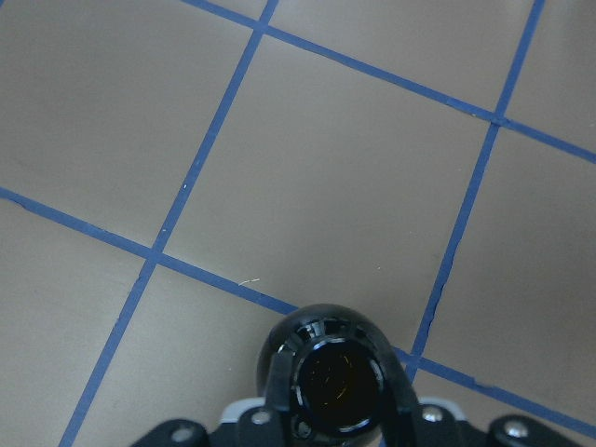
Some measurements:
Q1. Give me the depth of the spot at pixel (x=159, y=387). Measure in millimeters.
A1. The camera is 355mm from the spot at pixel (x=159, y=387).

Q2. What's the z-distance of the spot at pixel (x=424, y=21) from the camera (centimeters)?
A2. Looks like 42.6cm.

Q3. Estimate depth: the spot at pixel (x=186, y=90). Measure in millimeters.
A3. Roughly 402mm.

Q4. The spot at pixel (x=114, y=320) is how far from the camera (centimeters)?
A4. It's 36.3cm away.

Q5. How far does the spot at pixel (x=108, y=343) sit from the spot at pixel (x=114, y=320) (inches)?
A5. Looks like 0.7in.

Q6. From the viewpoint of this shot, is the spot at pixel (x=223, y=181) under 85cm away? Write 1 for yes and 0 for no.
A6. 1

